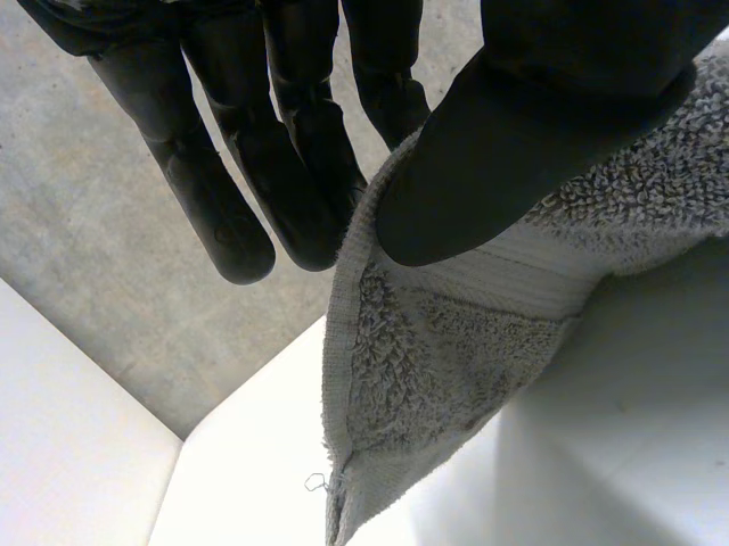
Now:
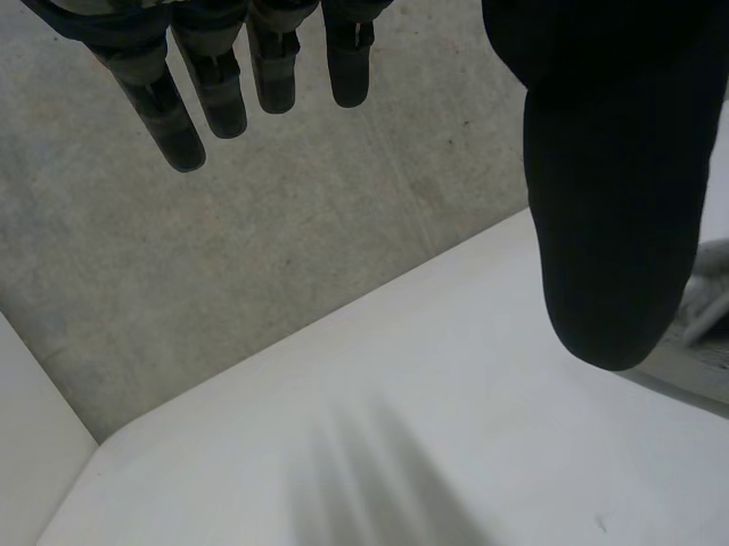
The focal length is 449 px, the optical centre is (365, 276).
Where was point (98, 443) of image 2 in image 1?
[182, 439]
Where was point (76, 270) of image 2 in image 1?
[126, 292]
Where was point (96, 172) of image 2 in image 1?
[120, 199]
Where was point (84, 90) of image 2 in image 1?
[91, 126]
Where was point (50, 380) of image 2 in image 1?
[128, 393]
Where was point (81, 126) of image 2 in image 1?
[97, 161]
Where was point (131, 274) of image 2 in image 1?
[174, 285]
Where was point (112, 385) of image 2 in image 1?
[181, 387]
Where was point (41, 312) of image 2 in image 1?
[105, 335]
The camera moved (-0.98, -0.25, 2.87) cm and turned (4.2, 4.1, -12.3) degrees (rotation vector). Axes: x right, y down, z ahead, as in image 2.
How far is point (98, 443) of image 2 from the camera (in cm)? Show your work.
Match in image 1: (182, 439)
Lens distortion: small
With the camera's turn undone = (182, 439) rotated by (-4.2, -4.1, 12.3) degrees = (101, 434)
Disparity in y = 434 - 443 = -9 px, too small to triangulate
Estimated depth ≈ 63.5 cm
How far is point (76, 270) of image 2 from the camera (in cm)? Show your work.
Match in image 1: (126, 292)
Lens distortion: small
With the camera's turn undone = (126, 292) rotated by (-4.2, -4.1, 12.3) degrees = (82, 269)
Disparity in x = 82 - 76 = 6 px, too small to triangulate
Estimated depth ≈ 59.6 cm
